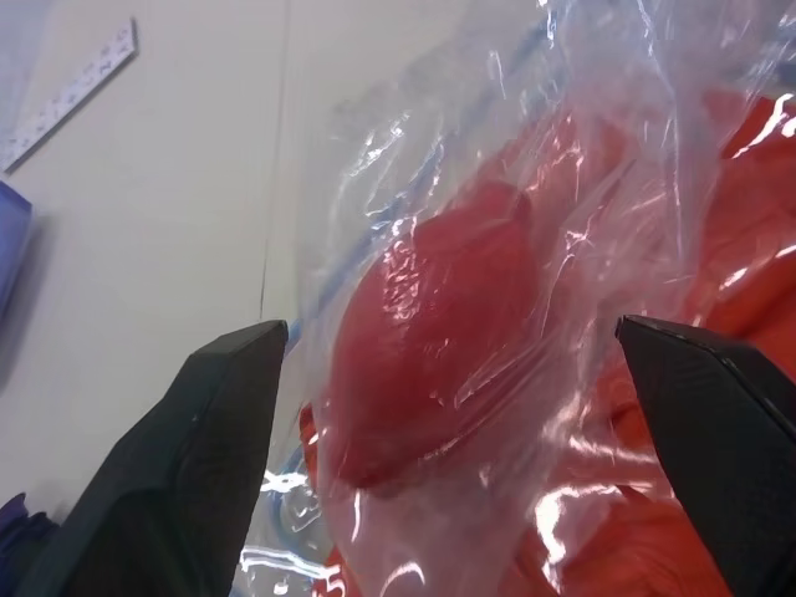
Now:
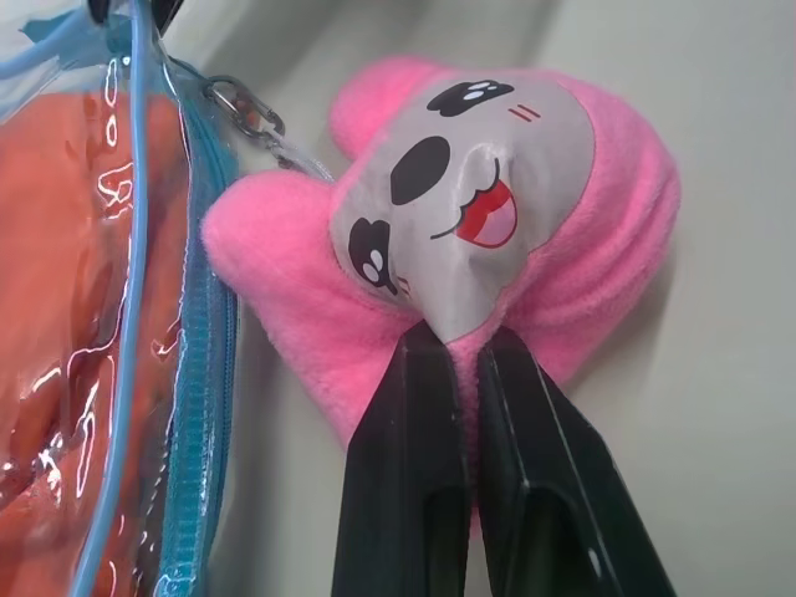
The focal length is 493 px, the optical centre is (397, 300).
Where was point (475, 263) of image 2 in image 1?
out of view
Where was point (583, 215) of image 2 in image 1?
out of view
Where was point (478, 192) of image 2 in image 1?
out of view
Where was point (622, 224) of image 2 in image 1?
out of view
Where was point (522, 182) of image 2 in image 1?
out of view
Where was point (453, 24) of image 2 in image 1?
out of view
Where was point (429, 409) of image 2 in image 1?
on the gripper
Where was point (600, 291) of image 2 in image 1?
out of view
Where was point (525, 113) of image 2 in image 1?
out of view
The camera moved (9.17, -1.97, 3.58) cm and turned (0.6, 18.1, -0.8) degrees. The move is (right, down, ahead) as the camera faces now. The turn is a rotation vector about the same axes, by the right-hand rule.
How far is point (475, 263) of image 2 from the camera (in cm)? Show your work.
Same point in image 1: out of view, so can't triangulate
Depth by eye: about 7.7 cm
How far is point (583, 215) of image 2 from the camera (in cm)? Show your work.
Same point in image 1: out of view, so can't triangulate
Depth by eye: about 8.7 cm
